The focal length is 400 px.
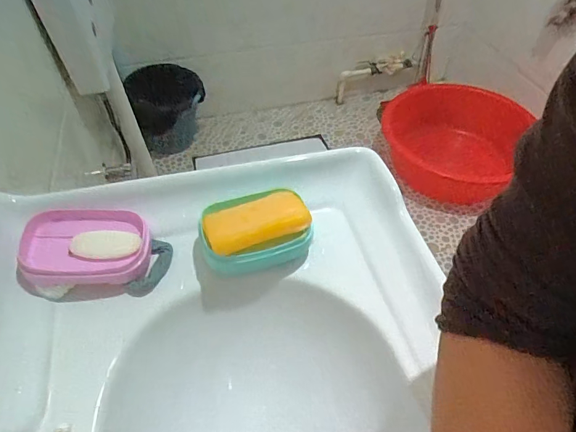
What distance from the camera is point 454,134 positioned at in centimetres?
157.9

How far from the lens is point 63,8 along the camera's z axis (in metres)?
0.69

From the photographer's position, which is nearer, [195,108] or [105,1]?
[105,1]

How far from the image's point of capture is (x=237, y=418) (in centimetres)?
43.1

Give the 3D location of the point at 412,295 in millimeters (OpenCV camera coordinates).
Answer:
(130, 83, 412)

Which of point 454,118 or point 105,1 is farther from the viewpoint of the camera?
point 454,118

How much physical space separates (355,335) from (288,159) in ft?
0.73

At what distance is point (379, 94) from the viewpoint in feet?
5.90

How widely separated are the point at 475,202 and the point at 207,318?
1204 millimetres

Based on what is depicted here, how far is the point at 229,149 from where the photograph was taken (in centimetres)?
154.1

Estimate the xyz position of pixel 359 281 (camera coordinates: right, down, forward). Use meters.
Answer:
(0.079, 0.072, 0.435)

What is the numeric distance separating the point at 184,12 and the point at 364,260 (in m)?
1.06

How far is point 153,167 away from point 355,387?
105.8 centimetres

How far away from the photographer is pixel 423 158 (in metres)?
1.50

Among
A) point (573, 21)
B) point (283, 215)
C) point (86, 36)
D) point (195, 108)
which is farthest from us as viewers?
point (195, 108)

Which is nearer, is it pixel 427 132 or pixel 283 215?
pixel 283 215

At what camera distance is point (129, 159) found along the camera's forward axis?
1196 mm

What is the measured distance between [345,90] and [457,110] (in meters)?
0.47

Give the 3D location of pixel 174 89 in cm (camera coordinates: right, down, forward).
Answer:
(-39.3, -44.0, 137.5)

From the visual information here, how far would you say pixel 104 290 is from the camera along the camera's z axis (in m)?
0.40

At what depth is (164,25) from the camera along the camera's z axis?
4.229 ft

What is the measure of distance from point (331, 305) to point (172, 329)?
0.568 feet

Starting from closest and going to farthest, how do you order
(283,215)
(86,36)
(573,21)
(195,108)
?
(283,215) → (86,36) → (573,21) → (195,108)
